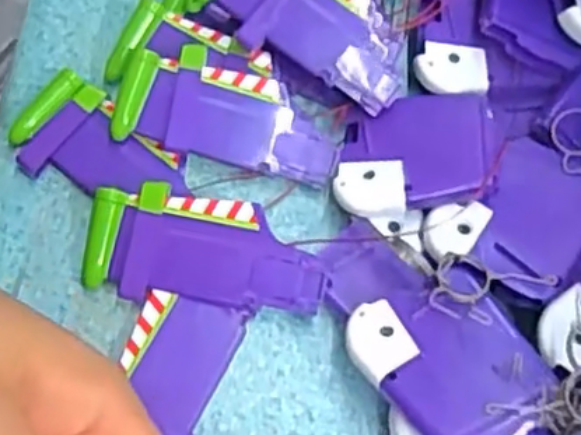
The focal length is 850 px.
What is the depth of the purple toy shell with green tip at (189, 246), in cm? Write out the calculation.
Edge pixels: (84, 252), (323, 267)
Physical span ≈ 9.2 cm
Span in the image = √((323 − 84)² + (267 − 252)²) = 239 px
Distance from the camera = focal length × physical span / span in the image = 850 × 9.2 / 239 = 32.7 cm
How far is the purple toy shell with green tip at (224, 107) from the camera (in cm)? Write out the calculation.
Edge pixels: (115, 100), (337, 150)
Physical span ≈ 9.2 cm
Span in the image = √((337 − 115)² + (150 − 100)²) = 228 px
Distance from the camera = focal length × physical span / span in the image = 850 × 9.2 / 228 = 34.3 cm
